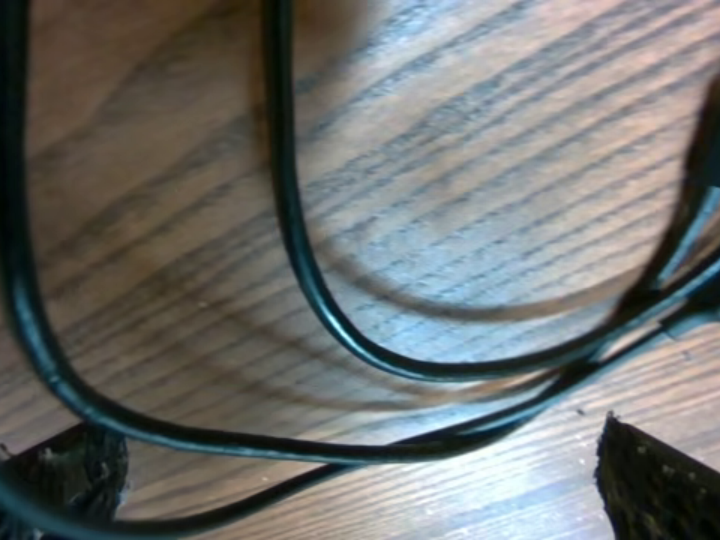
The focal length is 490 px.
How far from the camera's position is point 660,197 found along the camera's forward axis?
0.387 feet

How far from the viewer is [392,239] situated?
4.51 inches

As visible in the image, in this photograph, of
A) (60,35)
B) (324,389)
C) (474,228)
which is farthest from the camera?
(324,389)

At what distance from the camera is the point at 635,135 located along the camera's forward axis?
10.8 centimetres

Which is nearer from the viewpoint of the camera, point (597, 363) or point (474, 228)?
point (474, 228)

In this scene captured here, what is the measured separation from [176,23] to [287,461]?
0.408 ft

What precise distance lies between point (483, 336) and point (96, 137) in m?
0.104

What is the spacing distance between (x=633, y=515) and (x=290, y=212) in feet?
0.284

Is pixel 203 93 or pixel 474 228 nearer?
pixel 203 93

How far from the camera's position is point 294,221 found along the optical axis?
0.107m

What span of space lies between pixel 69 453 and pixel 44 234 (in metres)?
0.049

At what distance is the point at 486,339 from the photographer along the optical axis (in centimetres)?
13.6

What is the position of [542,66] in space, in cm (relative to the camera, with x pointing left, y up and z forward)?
(-3.7, 4.1, 9.7)

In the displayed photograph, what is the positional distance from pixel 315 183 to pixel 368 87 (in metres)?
0.023

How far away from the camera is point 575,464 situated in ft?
0.577

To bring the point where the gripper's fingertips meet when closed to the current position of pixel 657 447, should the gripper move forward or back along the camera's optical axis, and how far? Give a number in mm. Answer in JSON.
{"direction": "back", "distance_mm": 17}

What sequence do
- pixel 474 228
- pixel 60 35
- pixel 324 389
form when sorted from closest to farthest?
pixel 60 35, pixel 474 228, pixel 324 389

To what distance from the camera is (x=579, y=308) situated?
134 mm

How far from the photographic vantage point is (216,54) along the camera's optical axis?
0.089m

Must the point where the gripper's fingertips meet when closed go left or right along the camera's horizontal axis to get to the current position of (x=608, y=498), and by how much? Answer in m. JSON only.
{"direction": "right", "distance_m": 0.046}

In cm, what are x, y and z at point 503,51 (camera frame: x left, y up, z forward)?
(-2.8, 4.3, 9.5)

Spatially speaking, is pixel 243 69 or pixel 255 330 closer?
pixel 243 69

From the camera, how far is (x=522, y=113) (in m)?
0.102

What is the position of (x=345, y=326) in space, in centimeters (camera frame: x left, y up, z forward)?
(0.4, -1.4, 12.4)

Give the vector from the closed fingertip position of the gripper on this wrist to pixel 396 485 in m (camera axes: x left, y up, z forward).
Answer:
(-0.012, -0.041, 0.073)

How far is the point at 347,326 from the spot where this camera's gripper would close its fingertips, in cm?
3.6

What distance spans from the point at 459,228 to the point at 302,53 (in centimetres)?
5.2
